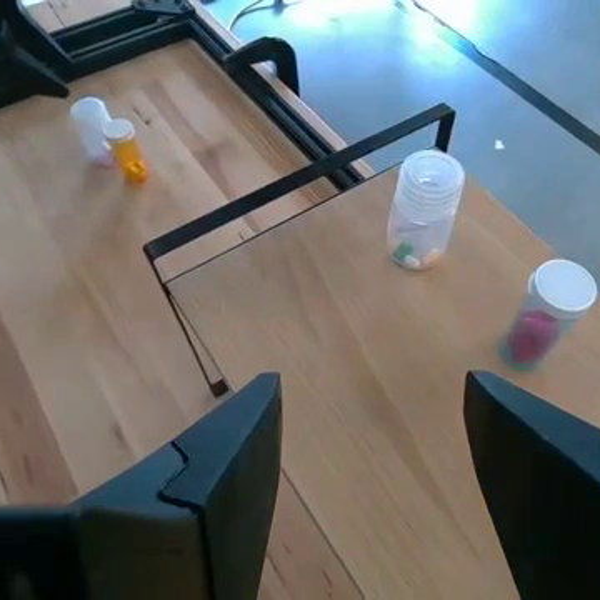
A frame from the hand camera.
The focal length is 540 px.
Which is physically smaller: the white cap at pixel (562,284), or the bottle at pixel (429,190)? the white cap
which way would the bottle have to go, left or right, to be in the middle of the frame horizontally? left
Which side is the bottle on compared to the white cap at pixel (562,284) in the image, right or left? left
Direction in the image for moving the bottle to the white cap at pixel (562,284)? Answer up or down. down
